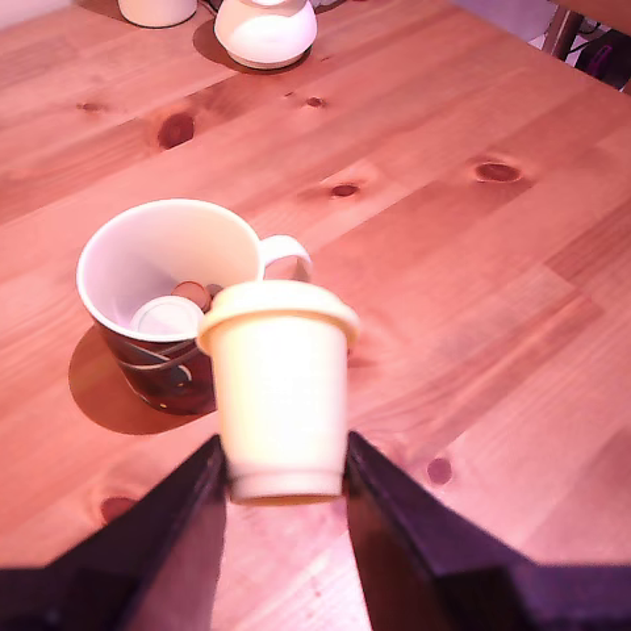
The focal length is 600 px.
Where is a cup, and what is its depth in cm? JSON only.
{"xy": [276, 338], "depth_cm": 11.9}
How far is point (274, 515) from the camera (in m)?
0.274
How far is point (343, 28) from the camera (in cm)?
52.2
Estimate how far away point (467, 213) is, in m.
0.388
